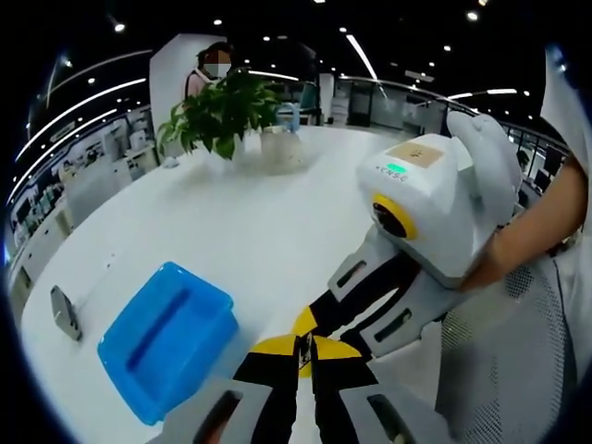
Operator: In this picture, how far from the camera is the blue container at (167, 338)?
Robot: 0.179 m.
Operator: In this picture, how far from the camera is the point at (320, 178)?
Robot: 0.520 m.
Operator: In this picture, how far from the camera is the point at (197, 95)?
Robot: 0.378 m.
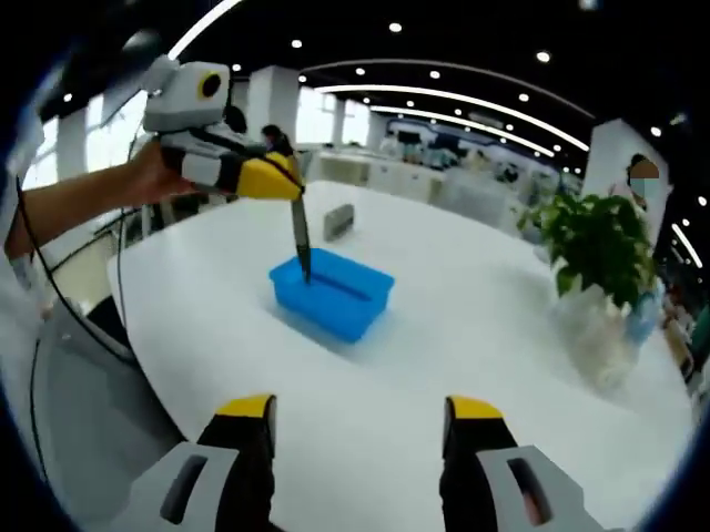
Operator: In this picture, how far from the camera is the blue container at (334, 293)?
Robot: 0.414 m.
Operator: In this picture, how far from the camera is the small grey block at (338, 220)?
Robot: 0.583 m.
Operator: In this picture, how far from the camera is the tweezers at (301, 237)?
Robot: 0.184 m.
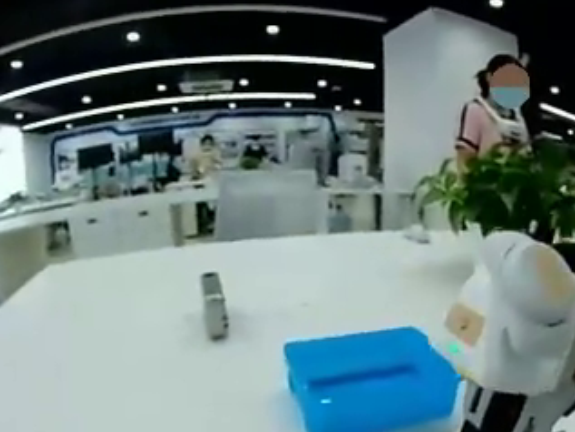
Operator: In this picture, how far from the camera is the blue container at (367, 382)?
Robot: 0.407 m.
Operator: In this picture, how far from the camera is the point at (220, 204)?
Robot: 1.752 m.
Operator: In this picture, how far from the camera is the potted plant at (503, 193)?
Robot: 0.644 m.
